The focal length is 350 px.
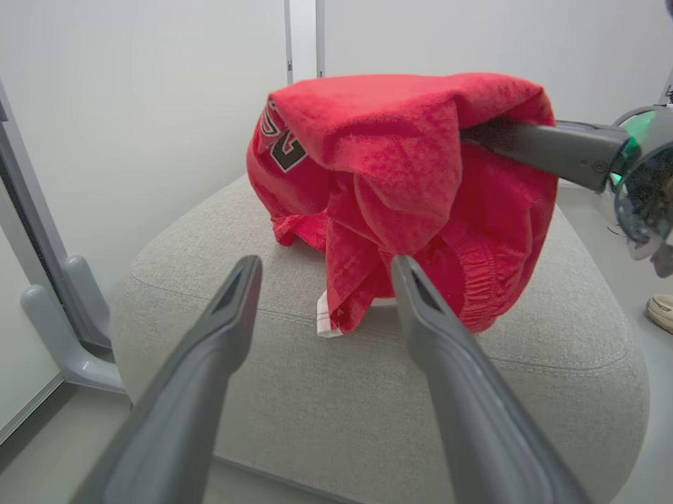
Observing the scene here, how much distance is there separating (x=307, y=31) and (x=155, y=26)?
70.7 centimetres

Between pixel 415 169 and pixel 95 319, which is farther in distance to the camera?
pixel 95 319

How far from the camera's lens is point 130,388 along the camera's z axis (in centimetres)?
40.9

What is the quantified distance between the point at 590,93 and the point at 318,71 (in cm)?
95.2

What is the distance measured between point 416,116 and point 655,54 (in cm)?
146.2

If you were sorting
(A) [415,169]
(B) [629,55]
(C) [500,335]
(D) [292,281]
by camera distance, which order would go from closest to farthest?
(A) [415,169] < (C) [500,335] < (D) [292,281] < (B) [629,55]

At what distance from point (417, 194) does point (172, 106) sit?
786 millimetres

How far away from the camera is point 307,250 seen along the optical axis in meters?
0.356

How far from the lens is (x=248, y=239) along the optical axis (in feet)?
1.248

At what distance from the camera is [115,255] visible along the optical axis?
65.6 cm

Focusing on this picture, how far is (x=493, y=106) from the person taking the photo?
0.136 meters

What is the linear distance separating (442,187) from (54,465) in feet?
2.294

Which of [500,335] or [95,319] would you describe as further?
[95,319]

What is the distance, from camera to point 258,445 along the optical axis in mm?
369

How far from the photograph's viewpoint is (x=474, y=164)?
16.9cm

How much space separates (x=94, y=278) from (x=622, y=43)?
1.582 metres

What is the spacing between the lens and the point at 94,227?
0.601m

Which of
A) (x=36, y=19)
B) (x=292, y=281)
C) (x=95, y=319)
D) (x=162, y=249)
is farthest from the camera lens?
(x=95, y=319)

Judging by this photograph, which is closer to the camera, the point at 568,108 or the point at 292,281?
the point at 292,281

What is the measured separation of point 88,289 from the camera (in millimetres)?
596

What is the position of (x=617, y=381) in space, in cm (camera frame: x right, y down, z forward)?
(21.6, 10.0, 25.9)

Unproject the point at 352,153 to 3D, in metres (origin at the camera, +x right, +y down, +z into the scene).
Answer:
(0.006, -0.036, 0.123)

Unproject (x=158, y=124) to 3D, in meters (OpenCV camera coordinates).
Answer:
(-0.376, -0.271, 0.710)
